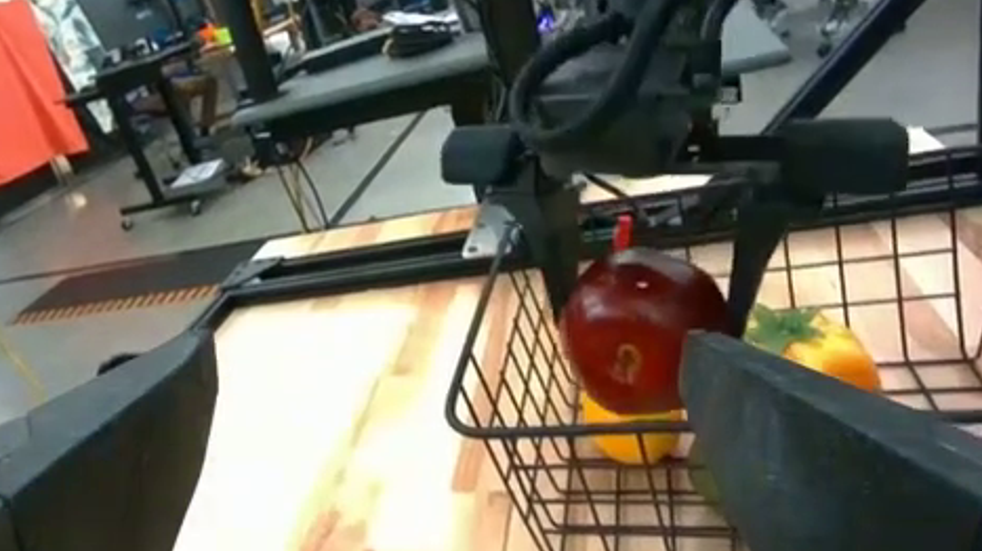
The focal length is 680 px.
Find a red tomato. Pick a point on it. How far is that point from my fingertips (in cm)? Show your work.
Where the fingertips would meet: at (453, 358), depth ~ 11.0 cm
Red tomato: at (644, 299), depth ~ 29.9 cm
Ahead = object depth - fingertip depth = 29.9 - 11.0 = 18.9 cm
Right of the fingertips ~ 10.1 cm
Down from the fingertips ~ 0.7 cm
Total distance = sqrt(ahead**2 + right**2 + down**2) = sqrt(18.9**2 + 10.1**2 + 0.7**2) = 21.4 cm
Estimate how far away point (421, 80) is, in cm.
98.2
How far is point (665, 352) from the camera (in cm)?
29.3
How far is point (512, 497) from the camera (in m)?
0.383
